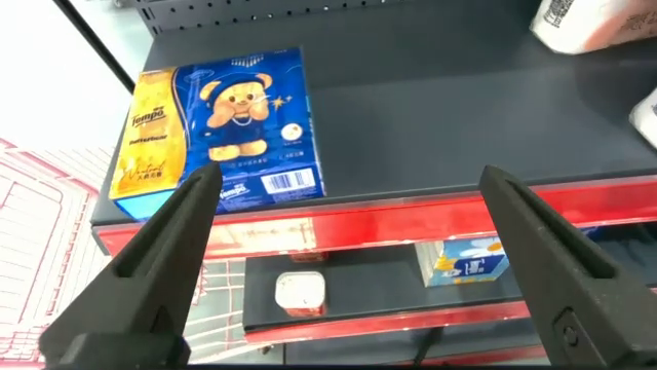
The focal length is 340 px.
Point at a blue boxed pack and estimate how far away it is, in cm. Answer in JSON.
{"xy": [220, 111], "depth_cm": 28.4}
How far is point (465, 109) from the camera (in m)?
0.331
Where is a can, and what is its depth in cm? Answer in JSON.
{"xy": [300, 286], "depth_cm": 58.5}
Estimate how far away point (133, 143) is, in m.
0.278
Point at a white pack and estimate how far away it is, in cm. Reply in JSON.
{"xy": [578, 26], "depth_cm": 33.3}
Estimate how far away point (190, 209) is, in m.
0.098
